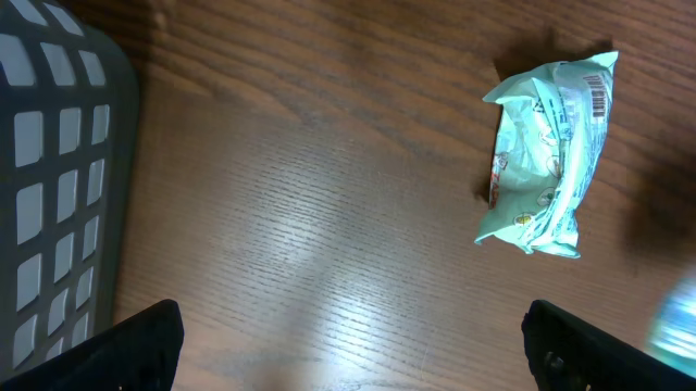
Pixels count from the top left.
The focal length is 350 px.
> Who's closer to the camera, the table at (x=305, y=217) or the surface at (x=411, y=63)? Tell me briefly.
Looks like the surface at (x=411, y=63).
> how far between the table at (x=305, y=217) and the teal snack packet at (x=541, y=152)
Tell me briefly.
Approximately 0.16 m.
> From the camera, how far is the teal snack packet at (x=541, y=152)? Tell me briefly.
0.20 m or so.
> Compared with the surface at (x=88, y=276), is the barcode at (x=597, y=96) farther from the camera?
no
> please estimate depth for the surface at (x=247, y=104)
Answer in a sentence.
It's 0.23 m away.
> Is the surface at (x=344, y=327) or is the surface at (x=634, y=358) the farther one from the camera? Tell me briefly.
Farther: the surface at (x=344, y=327)
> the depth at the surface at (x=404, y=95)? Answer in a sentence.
That's 0.22 m.
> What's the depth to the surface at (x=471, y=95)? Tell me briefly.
0.22 m from the camera.
